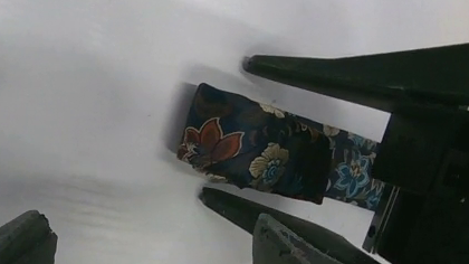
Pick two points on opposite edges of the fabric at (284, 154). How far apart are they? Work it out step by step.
Actual span ≈ 3.6 cm
Edge pixels: (272, 192), (297, 116)
Apparent span = √((297 - 272)² + (192 - 116)²) = 80 px
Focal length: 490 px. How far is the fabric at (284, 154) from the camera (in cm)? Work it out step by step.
Depth = focal length · actual span / apparent span = 490 · 3.6 / 80 = 22.1 cm
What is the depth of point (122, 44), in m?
0.193
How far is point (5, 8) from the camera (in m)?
0.162
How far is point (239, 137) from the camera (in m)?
0.201
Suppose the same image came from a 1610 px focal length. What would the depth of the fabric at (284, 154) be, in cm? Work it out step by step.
Depth = focal length · actual span / apparent span = 1610 · 3.6 / 80 = 72.5 cm
